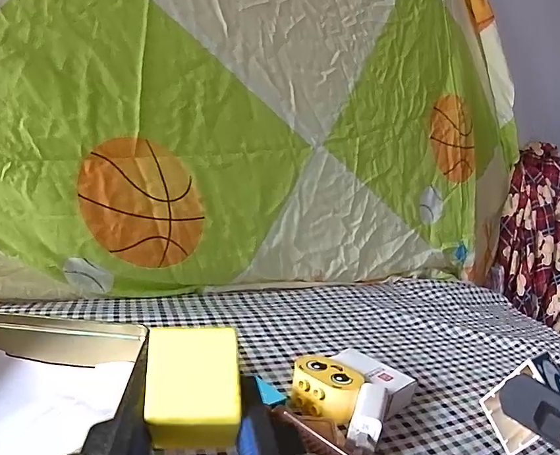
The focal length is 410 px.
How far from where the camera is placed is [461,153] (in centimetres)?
69.4

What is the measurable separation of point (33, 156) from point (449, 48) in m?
0.718

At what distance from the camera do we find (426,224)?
2.248ft

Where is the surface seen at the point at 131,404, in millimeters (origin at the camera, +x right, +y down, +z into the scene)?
(-37, 45, 89)

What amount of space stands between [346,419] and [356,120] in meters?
0.437

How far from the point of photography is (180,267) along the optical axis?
1.627ft

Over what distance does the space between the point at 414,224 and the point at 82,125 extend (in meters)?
0.532

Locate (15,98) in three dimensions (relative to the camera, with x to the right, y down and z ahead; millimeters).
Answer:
(-282, -157, 363)

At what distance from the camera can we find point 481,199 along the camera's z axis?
79.5cm

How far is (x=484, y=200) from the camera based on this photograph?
800 millimetres

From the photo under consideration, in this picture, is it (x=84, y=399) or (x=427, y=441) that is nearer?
(x=84, y=399)

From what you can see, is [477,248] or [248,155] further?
[477,248]

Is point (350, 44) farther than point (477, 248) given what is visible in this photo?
No

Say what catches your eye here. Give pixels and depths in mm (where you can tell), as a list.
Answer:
- checked cloth [435, 324]: 501 mm
- brown ridged bar [330, 446]
- moon block [554, 384]
- yellow face block [325, 382]: 288 mm
- white box [379, 380]
- gold tin [47, 331]: 296 mm

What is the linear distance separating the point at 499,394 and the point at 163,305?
422 millimetres

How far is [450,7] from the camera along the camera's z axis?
0.668 meters

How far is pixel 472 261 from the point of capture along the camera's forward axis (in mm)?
730

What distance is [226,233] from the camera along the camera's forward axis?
51.4 cm
